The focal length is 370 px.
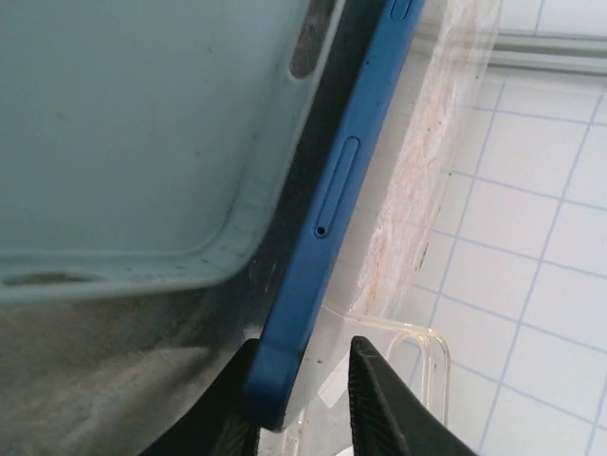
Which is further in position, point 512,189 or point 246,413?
point 512,189

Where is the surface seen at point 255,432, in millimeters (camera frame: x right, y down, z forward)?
(-10, 44, 81)

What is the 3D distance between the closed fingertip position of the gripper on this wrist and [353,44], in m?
0.088

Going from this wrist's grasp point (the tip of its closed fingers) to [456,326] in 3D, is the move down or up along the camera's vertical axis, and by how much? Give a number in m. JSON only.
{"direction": "down", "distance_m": 0.078}

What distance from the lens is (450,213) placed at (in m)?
0.450

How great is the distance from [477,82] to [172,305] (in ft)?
1.272

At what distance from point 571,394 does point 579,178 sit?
0.228 metres

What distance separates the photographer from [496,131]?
446 millimetres

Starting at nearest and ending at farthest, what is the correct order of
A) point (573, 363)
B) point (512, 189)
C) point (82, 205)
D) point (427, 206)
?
point (82, 205) < point (427, 206) < point (573, 363) < point (512, 189)

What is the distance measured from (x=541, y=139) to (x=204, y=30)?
18.64 inches

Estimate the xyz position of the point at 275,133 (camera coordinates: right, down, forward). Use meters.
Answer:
(-0.006, -0.021, 0.080)

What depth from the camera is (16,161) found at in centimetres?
4.2

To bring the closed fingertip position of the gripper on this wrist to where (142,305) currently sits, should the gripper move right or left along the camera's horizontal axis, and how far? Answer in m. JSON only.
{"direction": "left", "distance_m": 0.029}

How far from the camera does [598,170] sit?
39.9cm

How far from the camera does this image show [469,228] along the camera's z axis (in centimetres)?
43.9

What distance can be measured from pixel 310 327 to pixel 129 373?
0.034m

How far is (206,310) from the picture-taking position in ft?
0.269

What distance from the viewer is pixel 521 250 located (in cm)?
41.4

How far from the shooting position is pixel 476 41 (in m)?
0.289

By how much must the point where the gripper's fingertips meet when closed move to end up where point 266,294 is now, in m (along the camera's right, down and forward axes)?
(-0.012, -0.015, 0.009)

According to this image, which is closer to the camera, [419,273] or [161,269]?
[161,269]

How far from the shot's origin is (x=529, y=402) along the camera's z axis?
38.7 cm

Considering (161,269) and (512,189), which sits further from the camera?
(512,189)

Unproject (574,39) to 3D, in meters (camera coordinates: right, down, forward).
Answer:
(0.298, -0.208, 0.403)

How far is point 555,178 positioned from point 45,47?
0.488 m

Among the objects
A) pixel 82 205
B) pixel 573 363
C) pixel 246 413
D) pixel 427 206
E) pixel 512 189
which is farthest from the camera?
pixel 512 189
